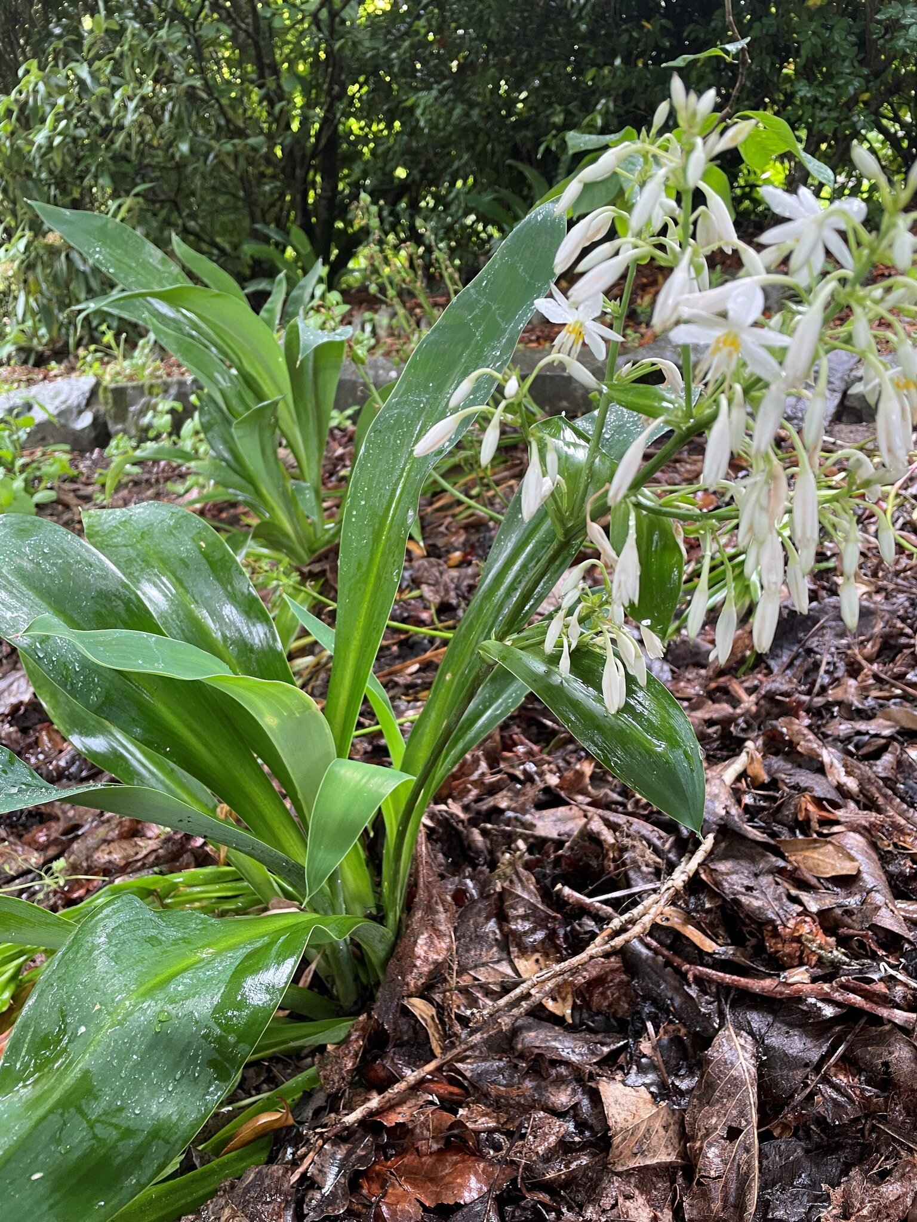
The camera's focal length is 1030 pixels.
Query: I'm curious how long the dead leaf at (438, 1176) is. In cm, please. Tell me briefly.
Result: The overall length of the dead leaf at (438, 1176) works out to 8.5 centimeters.
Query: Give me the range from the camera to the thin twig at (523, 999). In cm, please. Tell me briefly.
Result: From the lens, the thin twig at (523, 999) is about 64.1 centimeters away.
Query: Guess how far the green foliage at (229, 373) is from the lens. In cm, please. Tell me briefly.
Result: The z-distance from the camera to the green foliage at (229, 373) is 122.6 centimeters.
